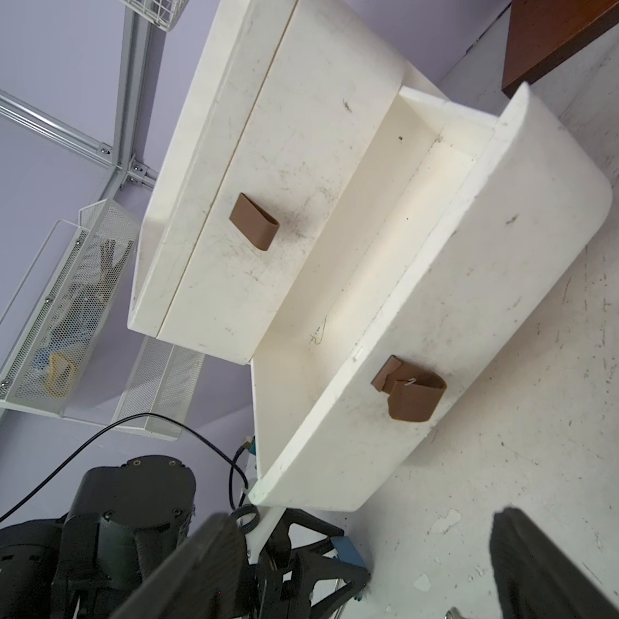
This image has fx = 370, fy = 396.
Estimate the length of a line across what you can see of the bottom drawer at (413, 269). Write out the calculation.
True size ≈ 25.2 cm
Edges: (259, 468), (542, 104)
Size in pixels = √((542 − 259)² + (468 − 104)²) = 461 px
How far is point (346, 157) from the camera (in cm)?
26.0
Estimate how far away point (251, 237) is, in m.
0.253
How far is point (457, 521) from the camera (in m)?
0.284
